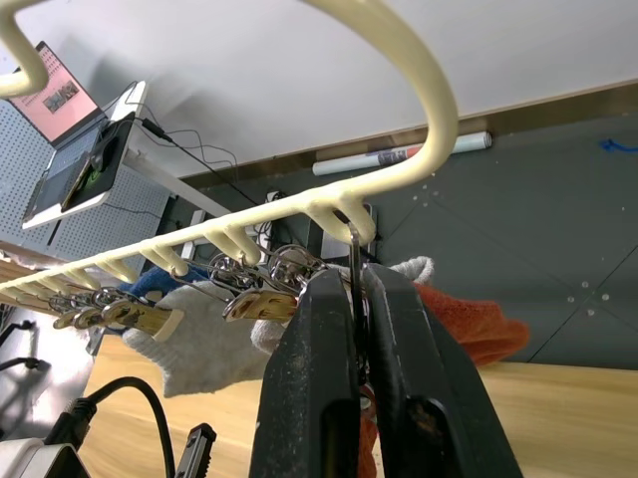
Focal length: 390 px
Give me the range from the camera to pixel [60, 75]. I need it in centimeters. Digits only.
105.9
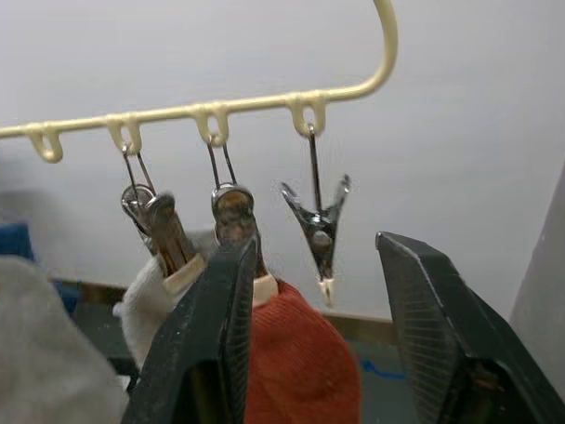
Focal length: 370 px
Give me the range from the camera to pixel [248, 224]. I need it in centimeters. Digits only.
17.9
